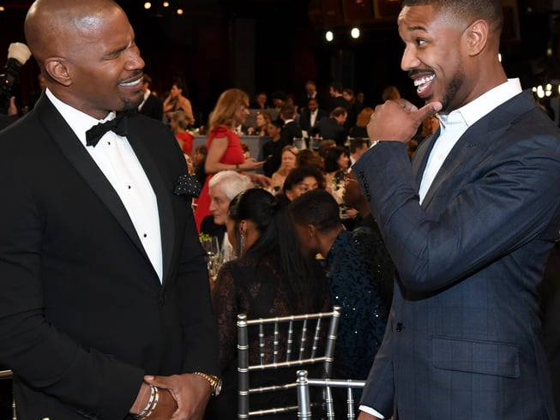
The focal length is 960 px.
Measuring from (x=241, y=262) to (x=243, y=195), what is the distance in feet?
1.09

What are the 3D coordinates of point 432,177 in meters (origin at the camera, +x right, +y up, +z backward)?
(0.31, 0.06, -1.92)

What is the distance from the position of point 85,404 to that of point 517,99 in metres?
1.03

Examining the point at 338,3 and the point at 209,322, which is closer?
the point at 209,322

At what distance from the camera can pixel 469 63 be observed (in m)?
1.80

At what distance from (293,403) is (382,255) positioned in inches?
29.5

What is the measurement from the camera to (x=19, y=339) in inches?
73.9

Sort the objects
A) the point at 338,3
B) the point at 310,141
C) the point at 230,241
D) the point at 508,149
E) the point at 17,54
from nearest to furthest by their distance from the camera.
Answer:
the point at 508,149
the point at 230,241
the point at 17,54
the point at 310,141
the point at 338,3

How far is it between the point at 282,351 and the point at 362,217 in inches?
71.4

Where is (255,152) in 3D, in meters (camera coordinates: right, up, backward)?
(-0.31, 0.73, -12.05)

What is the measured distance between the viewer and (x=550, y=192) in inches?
67.9

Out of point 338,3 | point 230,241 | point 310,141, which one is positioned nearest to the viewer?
point 230,241

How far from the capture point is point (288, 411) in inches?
147

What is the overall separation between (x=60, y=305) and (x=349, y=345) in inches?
90.6

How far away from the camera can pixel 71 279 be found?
1.95 meters

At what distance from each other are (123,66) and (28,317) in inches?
21.5

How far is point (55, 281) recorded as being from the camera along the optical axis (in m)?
1.95

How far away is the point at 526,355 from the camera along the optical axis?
1.77m

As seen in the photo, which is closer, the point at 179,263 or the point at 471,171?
the point at 471,171

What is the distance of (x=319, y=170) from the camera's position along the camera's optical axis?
632 cm

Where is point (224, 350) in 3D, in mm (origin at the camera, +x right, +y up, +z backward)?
(-222, -558, -3820)

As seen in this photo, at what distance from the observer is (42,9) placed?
76.8 inches

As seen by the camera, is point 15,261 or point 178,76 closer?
point 15,261
